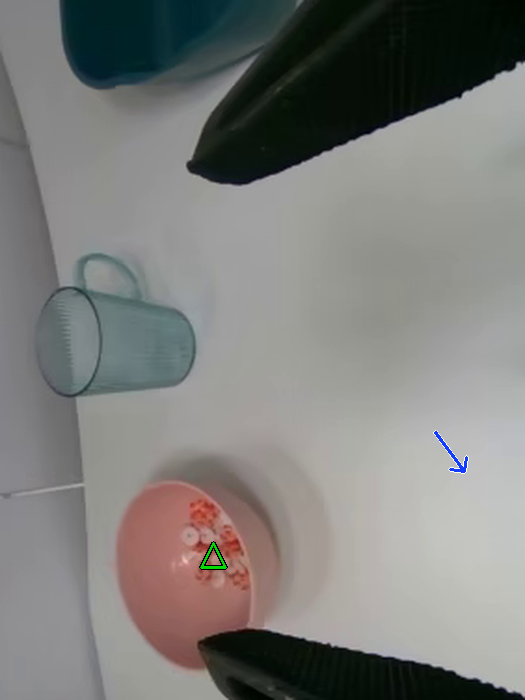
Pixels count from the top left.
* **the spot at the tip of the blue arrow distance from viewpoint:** 379 millimetres.
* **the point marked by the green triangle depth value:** 492 millimetres.
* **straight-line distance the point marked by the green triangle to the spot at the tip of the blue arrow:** 226 millimetres.
